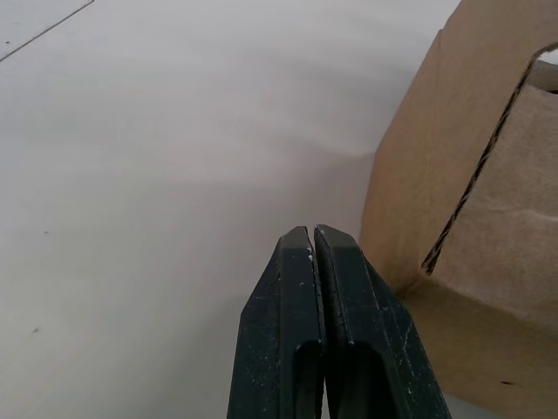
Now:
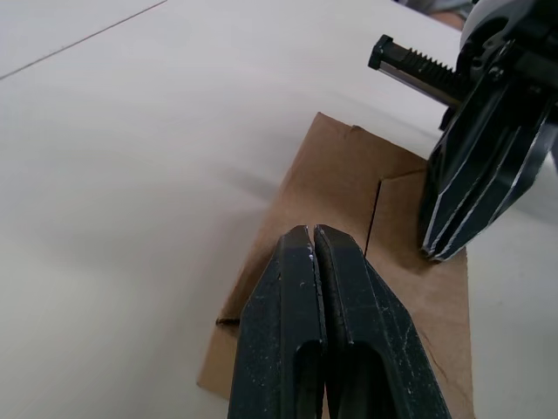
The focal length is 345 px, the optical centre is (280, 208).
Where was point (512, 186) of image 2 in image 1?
out of view
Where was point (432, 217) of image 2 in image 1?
out of view
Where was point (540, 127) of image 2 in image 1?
out of view
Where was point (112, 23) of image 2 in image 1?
out of view
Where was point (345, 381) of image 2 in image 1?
on the gripper
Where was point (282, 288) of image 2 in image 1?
on the gripper
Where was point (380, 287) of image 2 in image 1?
on the gripper
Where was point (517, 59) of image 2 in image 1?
out of view
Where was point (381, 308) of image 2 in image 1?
on the gripper
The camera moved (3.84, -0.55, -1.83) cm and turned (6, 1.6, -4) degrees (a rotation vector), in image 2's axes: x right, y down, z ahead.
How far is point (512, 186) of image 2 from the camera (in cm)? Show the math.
Match in image 1: out of view, so can't triangulate
Depth ≈ 10.4 cm
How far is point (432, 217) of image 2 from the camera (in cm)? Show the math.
Match in image 1: out of view, so can't triangulate
Depth ≈ 10.2 cm
